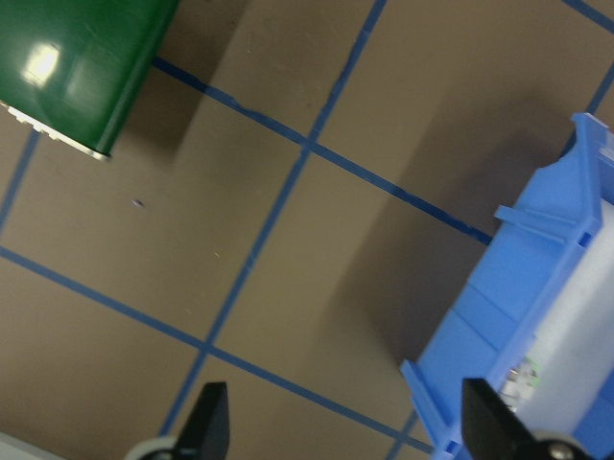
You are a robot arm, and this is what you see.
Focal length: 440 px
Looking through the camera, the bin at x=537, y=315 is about 339 mm away.
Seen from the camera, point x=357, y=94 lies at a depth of 435 mm.
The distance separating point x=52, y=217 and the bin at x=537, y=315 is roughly 452 mm.
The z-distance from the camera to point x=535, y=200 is 420 mm.
